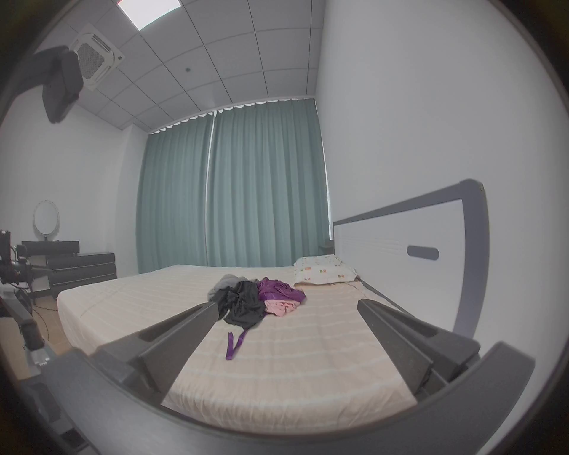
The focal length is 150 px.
Measured from the camera, the spot at 209,248 is 6.7 ft away.
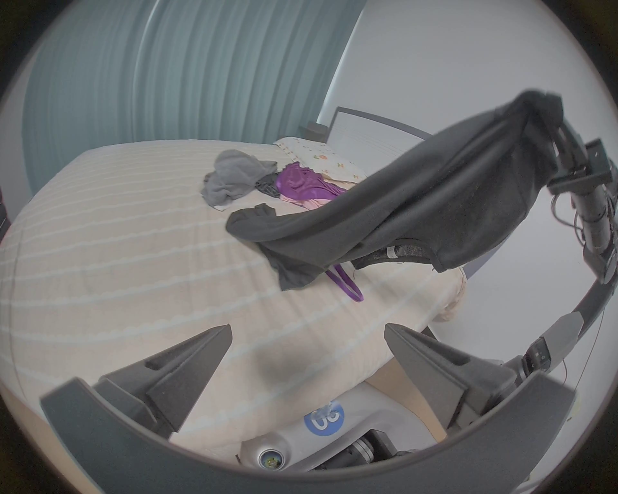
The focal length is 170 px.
Measured from the camera, the spot at 357,254 is 0.7 ft away.
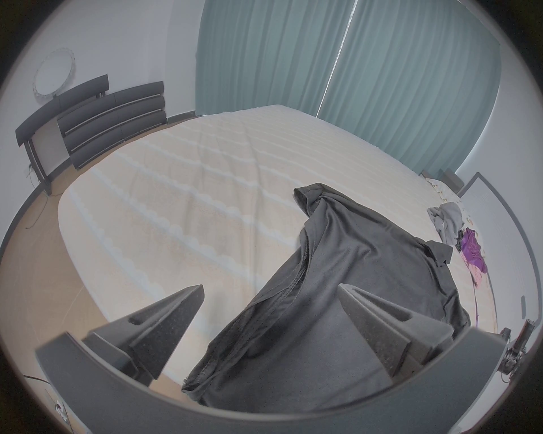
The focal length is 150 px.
Measured from the camera, the spot at 391,257 is 0.8 ft away.
